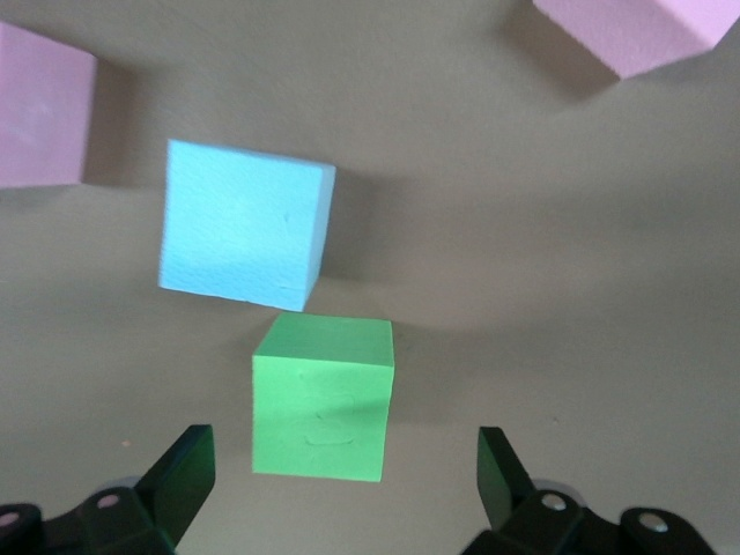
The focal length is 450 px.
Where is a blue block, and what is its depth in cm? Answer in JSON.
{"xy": [245, 213], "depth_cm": 17.7}
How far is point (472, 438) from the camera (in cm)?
27.2
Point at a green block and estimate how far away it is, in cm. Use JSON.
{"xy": [322, 380], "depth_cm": 19.5}
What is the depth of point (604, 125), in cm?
22.6
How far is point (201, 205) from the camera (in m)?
0.175
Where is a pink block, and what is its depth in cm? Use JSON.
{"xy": [47, 75], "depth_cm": 18.9}
